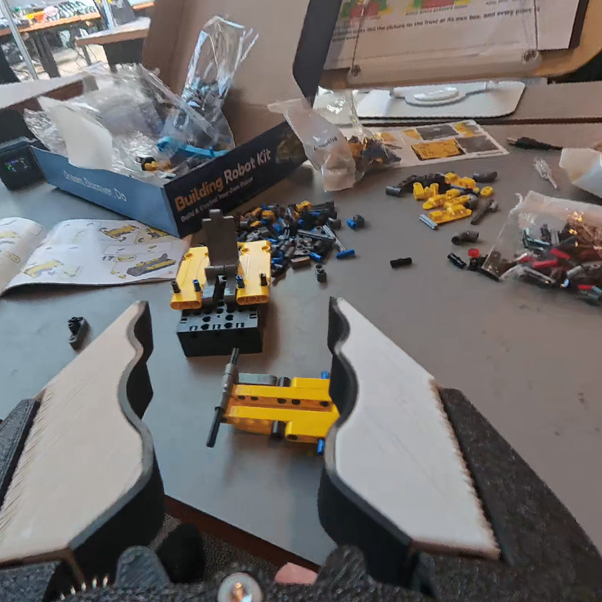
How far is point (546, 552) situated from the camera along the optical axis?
0.06 meters

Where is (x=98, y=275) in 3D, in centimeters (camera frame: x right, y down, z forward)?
(-19.6, -2.3, 36.1)

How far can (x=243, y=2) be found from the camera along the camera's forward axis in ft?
1.93

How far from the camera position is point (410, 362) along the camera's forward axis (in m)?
0.11

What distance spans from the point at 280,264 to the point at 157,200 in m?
0.15

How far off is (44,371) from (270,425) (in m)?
0.18

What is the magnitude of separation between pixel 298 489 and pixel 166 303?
0.20 metres

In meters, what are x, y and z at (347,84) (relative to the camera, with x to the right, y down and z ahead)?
(0.054, -0.281, 0.579)

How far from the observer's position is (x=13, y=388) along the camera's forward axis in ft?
0.85

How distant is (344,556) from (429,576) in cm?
1.2

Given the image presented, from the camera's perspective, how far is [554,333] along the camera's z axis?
276 mm

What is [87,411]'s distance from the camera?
0.255 feet

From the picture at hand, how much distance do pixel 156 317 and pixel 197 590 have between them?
0.29 meters

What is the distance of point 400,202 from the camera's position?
43.4cm

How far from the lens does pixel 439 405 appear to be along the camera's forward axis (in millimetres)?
92

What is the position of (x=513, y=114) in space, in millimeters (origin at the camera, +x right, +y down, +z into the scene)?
(269, -237, 600)

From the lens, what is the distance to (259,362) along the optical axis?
0.27 metres
